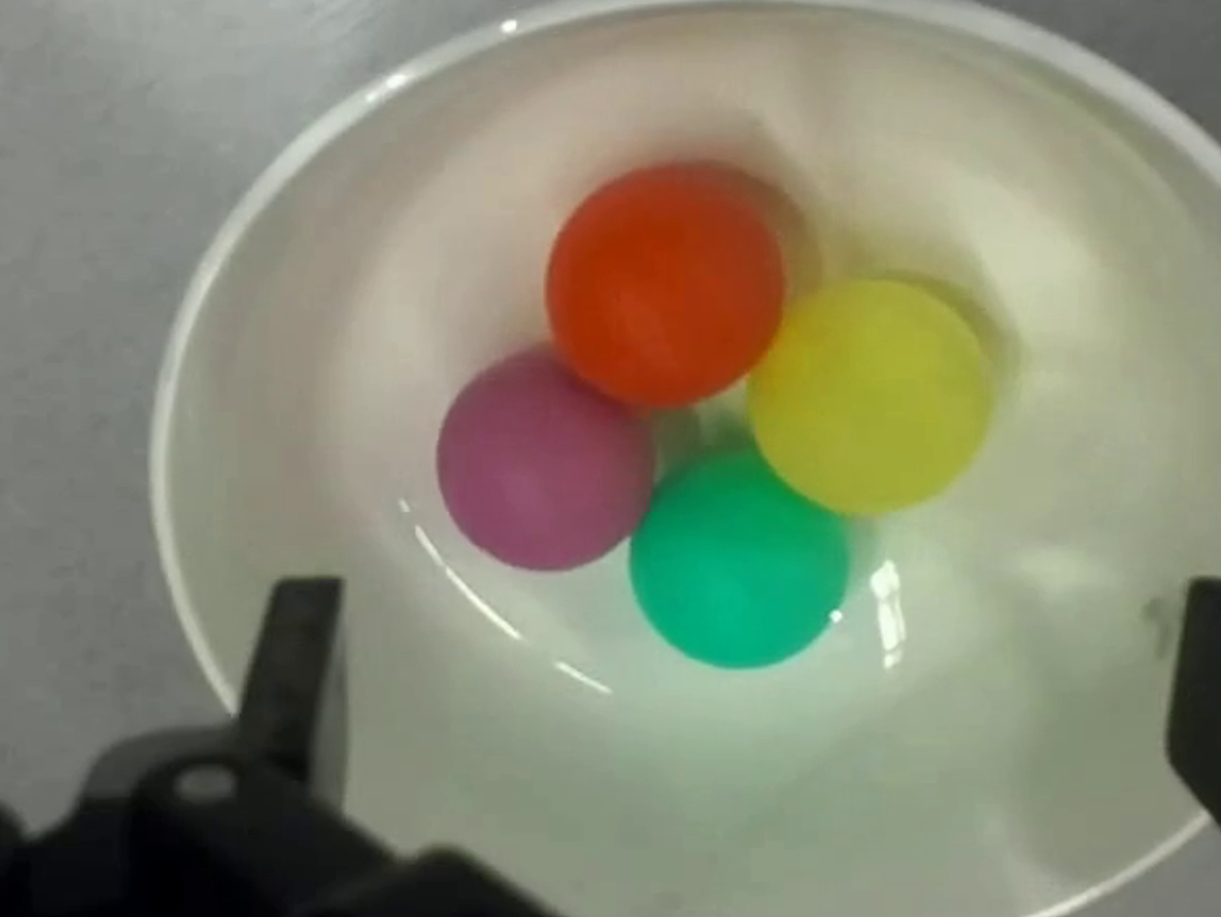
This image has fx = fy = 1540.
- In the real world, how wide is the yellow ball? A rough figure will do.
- 38 millimetres
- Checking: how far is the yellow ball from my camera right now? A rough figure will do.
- 255 millimetres
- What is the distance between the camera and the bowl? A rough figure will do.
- 279 millimetres
